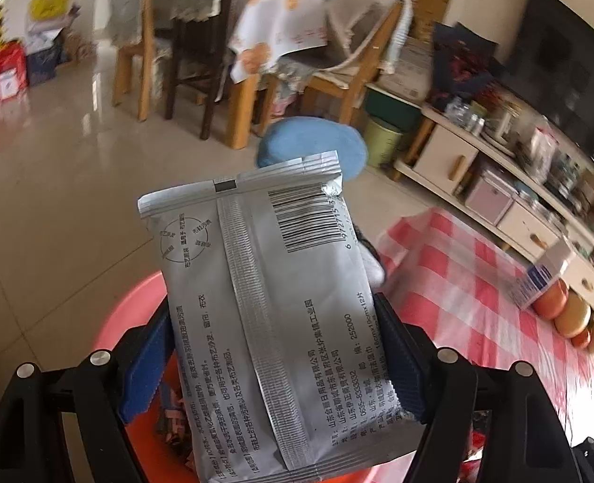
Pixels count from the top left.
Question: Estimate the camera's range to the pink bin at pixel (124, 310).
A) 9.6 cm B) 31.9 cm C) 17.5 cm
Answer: C)

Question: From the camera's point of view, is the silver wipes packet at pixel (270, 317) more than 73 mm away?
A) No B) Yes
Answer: B)

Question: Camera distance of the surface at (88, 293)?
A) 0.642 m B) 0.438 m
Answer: A)

